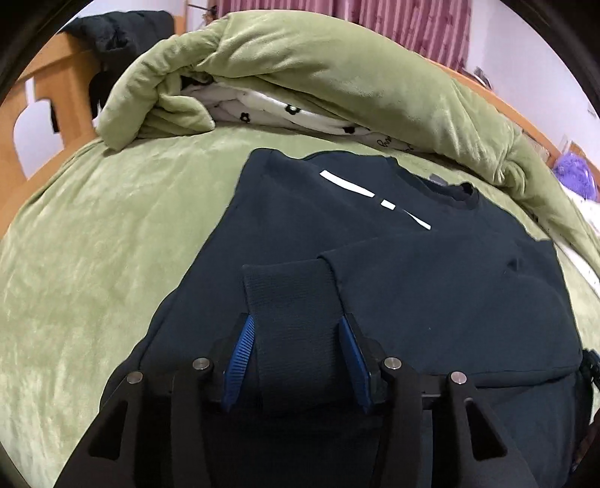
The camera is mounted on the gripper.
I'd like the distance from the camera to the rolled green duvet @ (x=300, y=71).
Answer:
26.7cm
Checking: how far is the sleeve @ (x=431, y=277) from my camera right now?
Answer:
14.7cm
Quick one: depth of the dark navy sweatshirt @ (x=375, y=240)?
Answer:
15.8cm
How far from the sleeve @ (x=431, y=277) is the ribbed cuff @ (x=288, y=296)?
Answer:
10.4cm
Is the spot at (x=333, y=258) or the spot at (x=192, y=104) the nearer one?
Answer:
the spot at (x=333, y=258)
